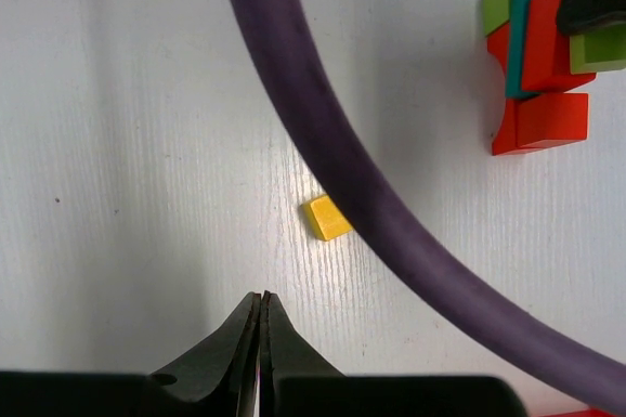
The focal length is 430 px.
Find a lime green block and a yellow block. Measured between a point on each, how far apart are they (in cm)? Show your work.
Lime green block: at (499, 14), depth: about 25.1 cm
Yellow block: at (328, 223), depth: about 24.2 cm
Offset across the image: about 16.4 cm
Depth offset = 25.1 - 24.2 = 0.9 cm
Distance = sqrt(offset across the image^2 + depth offset^2) = sqrt(16.4^2 + 0.9^2) = 16.4 cm
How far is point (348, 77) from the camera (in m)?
0.261
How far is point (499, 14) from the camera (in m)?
0.251
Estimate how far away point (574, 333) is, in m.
0.290
